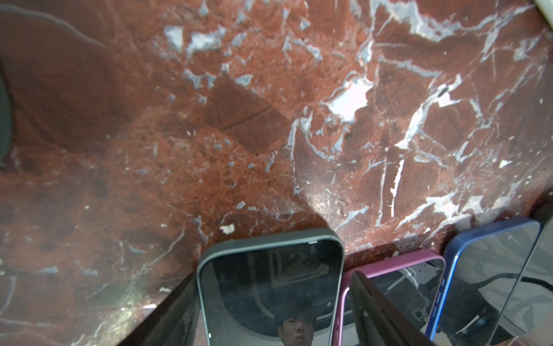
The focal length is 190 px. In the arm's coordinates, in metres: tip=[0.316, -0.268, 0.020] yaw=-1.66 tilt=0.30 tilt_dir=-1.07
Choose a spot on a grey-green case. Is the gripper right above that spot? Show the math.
Grey-green case: pixel (269, 299)
Where the gripper would land: (275, 281)
Offset right in the image ≈ -0.003 m
Offset up in the image ≈ -0.010 m
Image right, in the arm's axes = (cos(yaw), sin(yaw)) = (cos(-1.66), sin(-1.66)) = (-0.089, -0.996)
Image up, in the arm's axes = (-sin(yaw), cos(yaw)) = (0.996, -0.089)
Move = offset right × image right + offset up × image up = -0.003 × (-0.089, -0.996) + (-0.010) × (0.996, -0.089) = (-0.010, 0.004) m
Target = tip + move = (0.316, -0.268) + (-0.010, 0.004) = (0.306, -0.264) m
Length of the move = √((-0.010)² + 0.004²) = 0.011 m
Lined up (within 0.02 m)? 0.011 < 0.02, so yes
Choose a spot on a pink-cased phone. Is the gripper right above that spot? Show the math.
Pink-cased phone: pixel (397, 266)
Where the gripper would land: (275, 281)
Offset right in the image ≈ 0.072 m
Offset up in the image ≈ -0.006 m (measured parallel to the ground, though from here the point appears above the landing spot)
Image right, in the arm's axes = (cos(yaw), sin(yaw)) = (cos(-1.66), sin(-1.66)) = (-0.089, -0.996)
Image up, in the arm's axes = (-sin(yaw), cos(yaw)) = (0.996, -0.089)
Move = offset right × image right + offset up × image up = 0.072 × (-0.089, -0.996) + (-0.006) × (0.996, -0.089) = (-0.012, -0.071) m
Target = tip + move = (0.316, -0.268) + (-0.012, -0.071) = (0.304, -0.339) m
Length of the move = √((-0.012)² + (-0.071)²) = 0.072 m
Lined up (within 0.02 m)? 0.072 ≥ 0.02, so no
